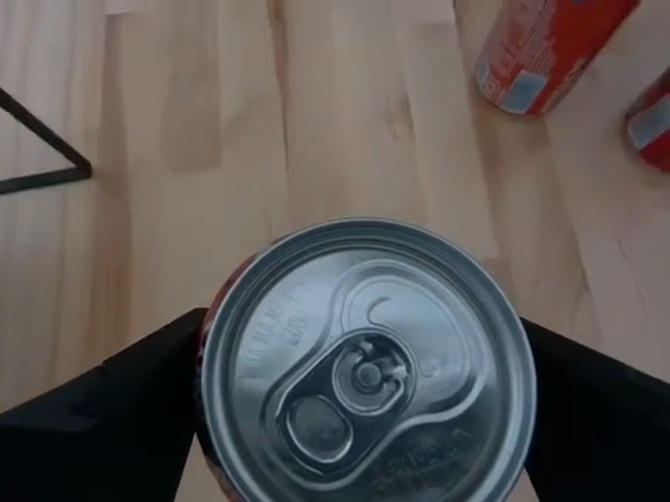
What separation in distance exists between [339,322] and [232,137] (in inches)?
11.02

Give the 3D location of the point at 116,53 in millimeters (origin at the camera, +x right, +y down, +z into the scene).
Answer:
(-175, -158, 350)

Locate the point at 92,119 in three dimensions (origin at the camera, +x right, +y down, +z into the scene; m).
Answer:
(-0.185, -0.101, 0.333)

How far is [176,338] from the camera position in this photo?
0.084 m

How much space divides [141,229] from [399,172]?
0.184 meters

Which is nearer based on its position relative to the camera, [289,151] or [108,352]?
[108,352]

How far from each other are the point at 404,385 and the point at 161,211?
0.910ft

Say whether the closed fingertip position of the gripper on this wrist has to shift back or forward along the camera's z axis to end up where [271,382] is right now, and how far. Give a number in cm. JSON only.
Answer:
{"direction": "back", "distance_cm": 4.0}

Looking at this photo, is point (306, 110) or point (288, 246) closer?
point (288, 246)

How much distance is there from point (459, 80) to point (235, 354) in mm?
322

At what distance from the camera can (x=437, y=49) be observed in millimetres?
346

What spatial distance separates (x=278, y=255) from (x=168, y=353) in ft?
0.086

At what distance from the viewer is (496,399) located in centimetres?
7.3

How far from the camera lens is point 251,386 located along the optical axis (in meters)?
0.069

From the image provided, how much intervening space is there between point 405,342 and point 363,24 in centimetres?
33.9

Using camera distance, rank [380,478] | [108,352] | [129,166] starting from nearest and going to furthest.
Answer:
[380,478], [108,352], [129,166]

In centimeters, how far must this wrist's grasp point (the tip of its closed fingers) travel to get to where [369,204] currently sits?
20.8

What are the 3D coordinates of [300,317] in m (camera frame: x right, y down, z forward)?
(-0.006, 0.011, 0.074)

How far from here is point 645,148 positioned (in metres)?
0.302

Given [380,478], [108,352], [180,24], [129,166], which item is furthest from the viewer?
[180,24]

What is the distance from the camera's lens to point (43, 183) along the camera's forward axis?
0.317m

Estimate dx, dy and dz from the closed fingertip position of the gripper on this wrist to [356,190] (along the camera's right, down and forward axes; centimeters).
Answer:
(1.1, -6.2, 20.4)

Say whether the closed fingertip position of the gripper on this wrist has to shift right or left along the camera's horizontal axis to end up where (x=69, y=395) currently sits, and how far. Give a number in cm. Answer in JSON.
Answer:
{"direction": "left", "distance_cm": 4.1}

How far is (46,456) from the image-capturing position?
0.045 meters

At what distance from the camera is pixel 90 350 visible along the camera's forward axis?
282 millimetres

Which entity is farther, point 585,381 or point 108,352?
point 108,352

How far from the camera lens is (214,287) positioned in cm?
29.4
